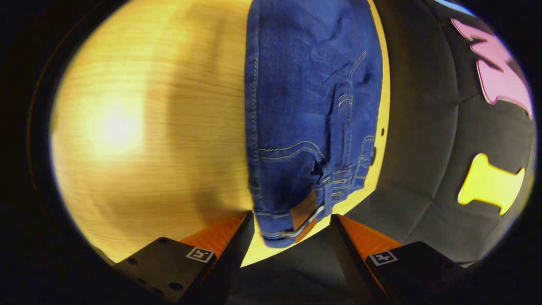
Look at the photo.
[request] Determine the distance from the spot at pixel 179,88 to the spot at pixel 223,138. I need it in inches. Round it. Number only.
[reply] 2
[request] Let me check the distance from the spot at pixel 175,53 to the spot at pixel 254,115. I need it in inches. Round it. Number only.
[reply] 3
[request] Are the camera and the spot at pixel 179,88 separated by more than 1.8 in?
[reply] yes
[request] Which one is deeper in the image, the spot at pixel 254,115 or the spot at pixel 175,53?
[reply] spot at pixel 254,115
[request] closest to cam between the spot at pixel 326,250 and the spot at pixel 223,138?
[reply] spot at pixel 223,138
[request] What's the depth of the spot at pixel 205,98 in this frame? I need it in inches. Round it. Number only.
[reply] 4
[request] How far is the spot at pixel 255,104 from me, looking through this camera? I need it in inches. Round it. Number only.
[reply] 4
